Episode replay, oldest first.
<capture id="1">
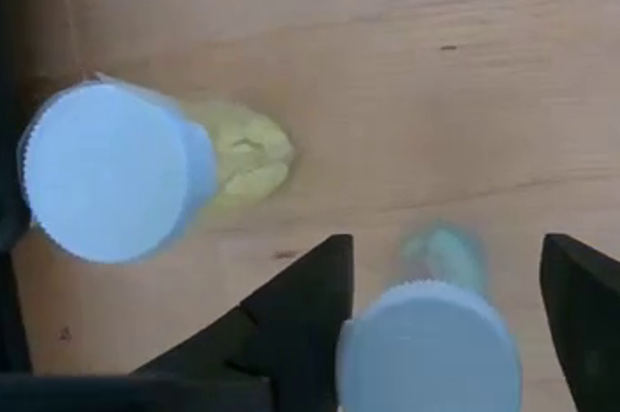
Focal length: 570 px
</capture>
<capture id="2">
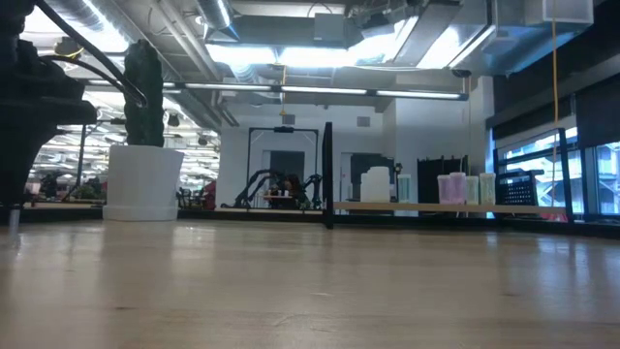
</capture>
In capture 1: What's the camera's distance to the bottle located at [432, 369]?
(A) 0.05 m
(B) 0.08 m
B
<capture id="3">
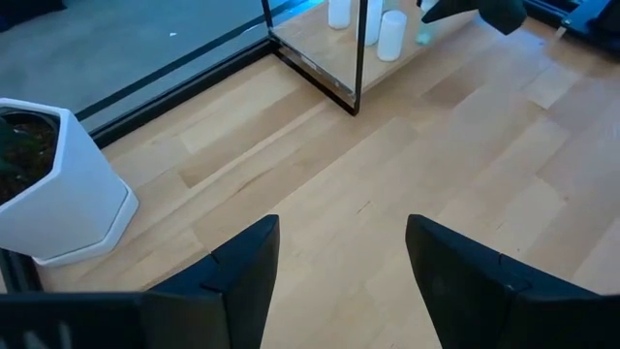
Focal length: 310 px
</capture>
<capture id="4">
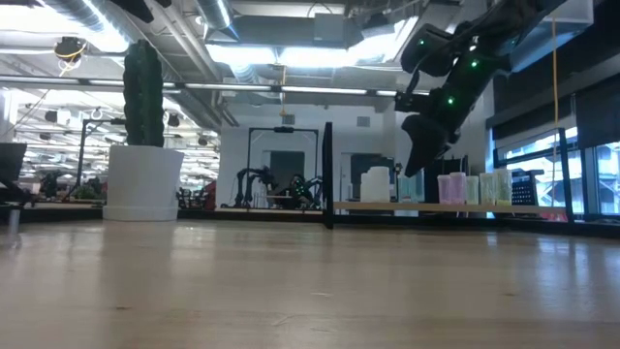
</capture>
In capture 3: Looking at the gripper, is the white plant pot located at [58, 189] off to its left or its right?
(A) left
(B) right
A
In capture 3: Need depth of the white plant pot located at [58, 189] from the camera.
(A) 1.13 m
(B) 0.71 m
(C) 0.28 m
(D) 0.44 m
C
